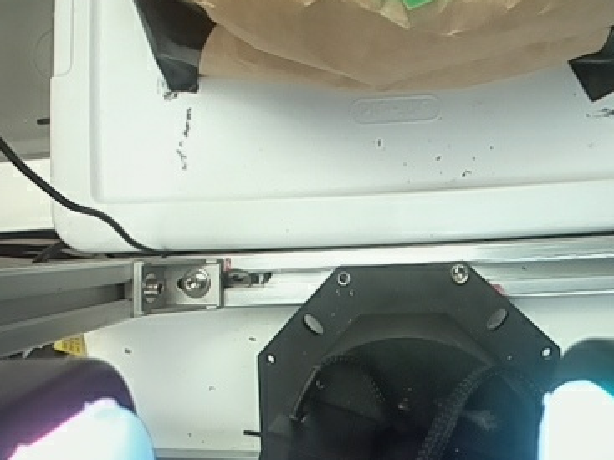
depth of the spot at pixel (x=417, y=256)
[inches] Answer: 11.4 in
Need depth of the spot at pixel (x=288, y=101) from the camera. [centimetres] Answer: 30.8 cm
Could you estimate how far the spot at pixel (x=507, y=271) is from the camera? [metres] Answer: 0.286 m
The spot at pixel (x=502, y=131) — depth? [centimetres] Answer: 29.0 cm
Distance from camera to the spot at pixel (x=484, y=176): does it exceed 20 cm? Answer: Yes
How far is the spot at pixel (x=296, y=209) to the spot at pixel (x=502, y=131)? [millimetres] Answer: 119 mm
